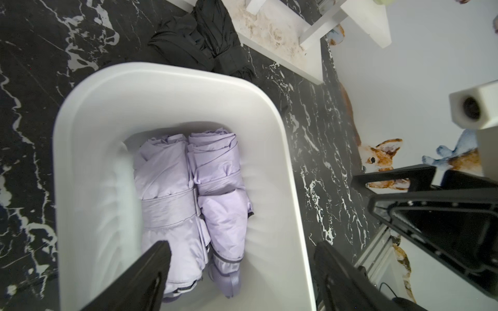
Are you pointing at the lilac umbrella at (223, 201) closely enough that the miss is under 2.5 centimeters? Nope
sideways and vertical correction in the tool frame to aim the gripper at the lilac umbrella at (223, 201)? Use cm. 2.3 centimeters left; 4.8 centimeters down
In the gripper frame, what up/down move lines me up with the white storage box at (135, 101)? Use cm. 5.9 centimeters up
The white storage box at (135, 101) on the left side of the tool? Yep
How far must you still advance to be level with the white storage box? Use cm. Roughly 7.5 centimeters
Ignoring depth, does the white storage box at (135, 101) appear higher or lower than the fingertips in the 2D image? Higher
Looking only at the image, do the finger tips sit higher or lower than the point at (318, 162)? Lower
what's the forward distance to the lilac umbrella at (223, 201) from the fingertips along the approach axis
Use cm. Roughly 9.0 centimeters
